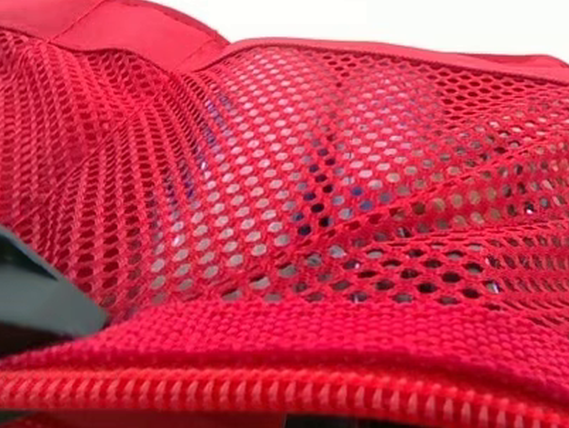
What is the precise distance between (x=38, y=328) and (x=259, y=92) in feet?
0.26

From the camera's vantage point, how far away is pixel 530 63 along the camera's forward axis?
0.15m

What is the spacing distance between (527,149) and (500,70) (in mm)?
36

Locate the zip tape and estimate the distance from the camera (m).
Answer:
(314, 380), 0.063 m

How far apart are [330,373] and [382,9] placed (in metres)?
0.20

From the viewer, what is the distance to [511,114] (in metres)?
0.12

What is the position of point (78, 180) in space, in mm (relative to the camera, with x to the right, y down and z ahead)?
(-45, -7, 127)

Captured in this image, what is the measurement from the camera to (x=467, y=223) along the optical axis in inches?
3.85

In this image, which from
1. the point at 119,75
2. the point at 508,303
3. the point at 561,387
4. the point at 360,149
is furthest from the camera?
the point at 119,75

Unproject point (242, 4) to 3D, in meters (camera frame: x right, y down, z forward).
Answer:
(-0.016, -0.084, 0.223)

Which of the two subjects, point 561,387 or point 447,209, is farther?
point 447,209

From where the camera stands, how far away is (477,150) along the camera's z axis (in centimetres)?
11.3

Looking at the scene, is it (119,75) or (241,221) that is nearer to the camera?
(241,221)

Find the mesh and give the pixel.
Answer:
(358,163)

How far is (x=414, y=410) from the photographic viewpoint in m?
0.06

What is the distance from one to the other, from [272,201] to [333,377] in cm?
5.1

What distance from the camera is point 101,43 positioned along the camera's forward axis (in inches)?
6.79

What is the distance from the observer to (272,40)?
15.3cm

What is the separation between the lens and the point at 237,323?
0.07 metres
